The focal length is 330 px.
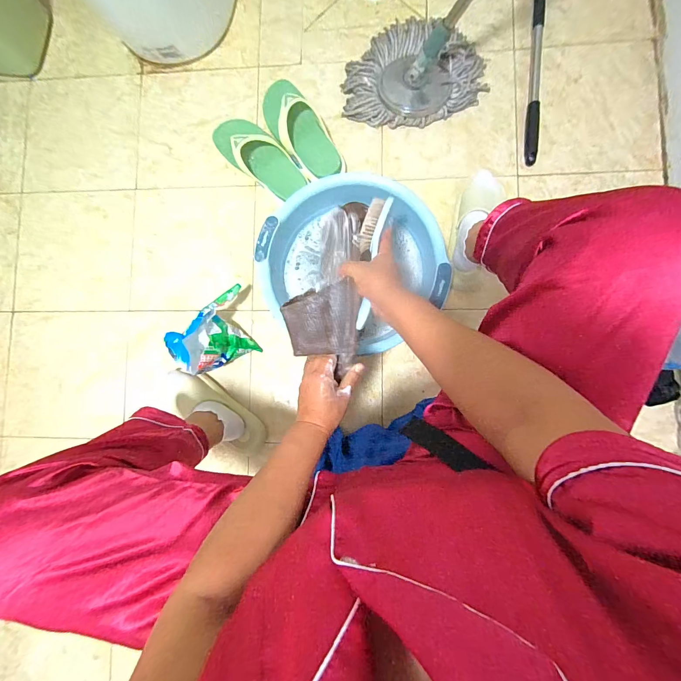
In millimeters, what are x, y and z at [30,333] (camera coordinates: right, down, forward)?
(-828, -18, 886)

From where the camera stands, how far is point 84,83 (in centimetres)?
85.6

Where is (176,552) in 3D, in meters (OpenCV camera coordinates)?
(-0.169, 0.219, 0.342)

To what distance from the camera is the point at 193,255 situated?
33.61 inches

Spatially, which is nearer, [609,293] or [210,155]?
[609,293]

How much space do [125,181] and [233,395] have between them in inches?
24.36

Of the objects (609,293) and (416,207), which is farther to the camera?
(416,207)

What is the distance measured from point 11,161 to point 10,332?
0.454 metres

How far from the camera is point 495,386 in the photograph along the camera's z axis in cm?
31.2

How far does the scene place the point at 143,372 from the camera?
833 mm

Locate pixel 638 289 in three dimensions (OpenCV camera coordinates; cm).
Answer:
(25.4, -4.3, 28.2)

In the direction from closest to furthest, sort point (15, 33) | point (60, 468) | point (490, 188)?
point (60, 468) → point (490, 188) → point (15, 33)

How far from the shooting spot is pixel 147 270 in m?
0.855

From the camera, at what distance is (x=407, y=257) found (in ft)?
2.399

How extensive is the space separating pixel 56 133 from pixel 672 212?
125.9 centimetres

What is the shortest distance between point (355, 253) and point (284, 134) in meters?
0.456

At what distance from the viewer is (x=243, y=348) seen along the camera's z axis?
769 mm

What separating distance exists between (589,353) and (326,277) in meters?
0.367

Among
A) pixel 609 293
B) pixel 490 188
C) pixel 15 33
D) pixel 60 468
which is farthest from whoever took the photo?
pixel 15 33

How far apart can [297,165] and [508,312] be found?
62.8 centimetres

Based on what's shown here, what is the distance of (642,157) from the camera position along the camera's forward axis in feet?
2.482

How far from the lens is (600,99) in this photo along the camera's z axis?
2.483 feet
